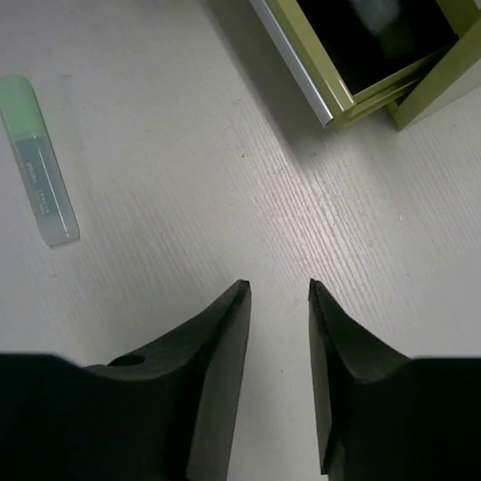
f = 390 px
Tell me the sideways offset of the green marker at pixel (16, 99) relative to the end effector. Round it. Left 7 inches
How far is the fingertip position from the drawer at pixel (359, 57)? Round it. Roughly 9 inches
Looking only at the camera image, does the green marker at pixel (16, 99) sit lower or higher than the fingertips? Higher
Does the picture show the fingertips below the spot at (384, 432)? No
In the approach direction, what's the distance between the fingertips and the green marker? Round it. Roughly 6 inches
